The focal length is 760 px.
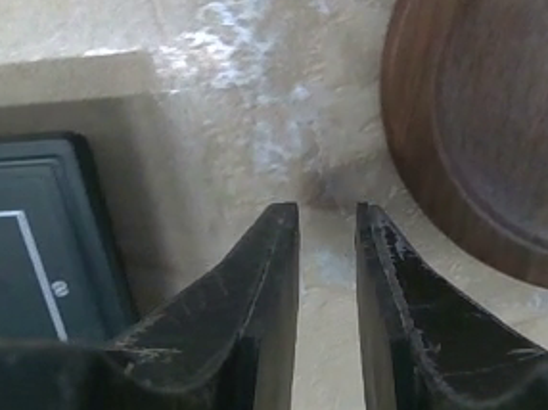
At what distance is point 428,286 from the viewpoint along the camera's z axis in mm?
100

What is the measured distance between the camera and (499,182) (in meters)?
0.145

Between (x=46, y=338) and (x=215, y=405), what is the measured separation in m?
0.119

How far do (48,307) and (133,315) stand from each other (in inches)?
0.66

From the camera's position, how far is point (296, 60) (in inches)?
5.64

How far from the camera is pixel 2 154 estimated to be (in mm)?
142

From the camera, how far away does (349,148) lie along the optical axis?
0.151 m

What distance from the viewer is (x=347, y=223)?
0.160m

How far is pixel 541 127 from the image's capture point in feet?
0.445

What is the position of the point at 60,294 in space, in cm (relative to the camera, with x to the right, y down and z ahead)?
(-4.2, 1.7, 15.6)

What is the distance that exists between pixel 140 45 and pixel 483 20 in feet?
0.216

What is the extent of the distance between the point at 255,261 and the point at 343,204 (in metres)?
0.050

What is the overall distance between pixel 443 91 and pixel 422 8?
1.6cm

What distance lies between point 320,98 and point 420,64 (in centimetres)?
2.2

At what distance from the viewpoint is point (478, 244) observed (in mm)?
151

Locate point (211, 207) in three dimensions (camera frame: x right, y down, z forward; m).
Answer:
(-0.013, 0.000, 0.164)

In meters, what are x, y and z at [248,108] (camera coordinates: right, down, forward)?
(-0.005, -0.019, 0.151)

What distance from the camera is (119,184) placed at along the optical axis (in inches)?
6.52
